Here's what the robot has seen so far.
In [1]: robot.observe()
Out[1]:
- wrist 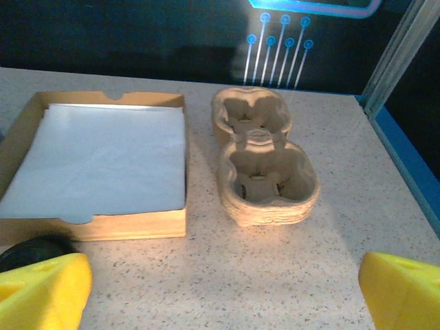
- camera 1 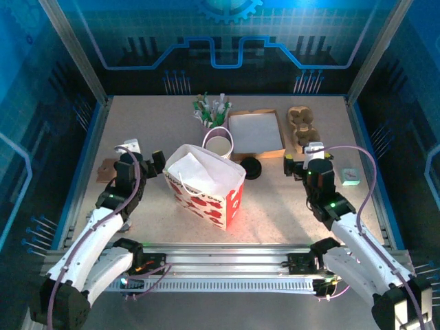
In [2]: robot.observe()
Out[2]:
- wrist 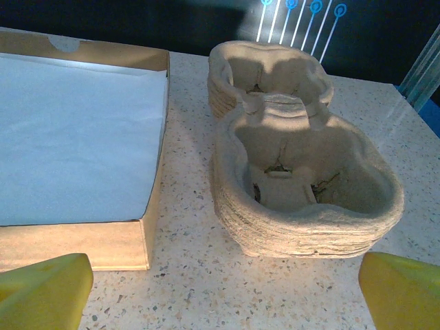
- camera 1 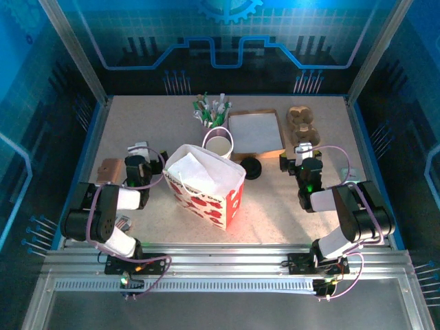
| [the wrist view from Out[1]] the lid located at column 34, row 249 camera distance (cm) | 25.4 |
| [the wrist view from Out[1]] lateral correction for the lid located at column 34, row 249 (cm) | left: 18.0 |
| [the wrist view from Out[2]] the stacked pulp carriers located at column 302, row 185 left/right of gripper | right |
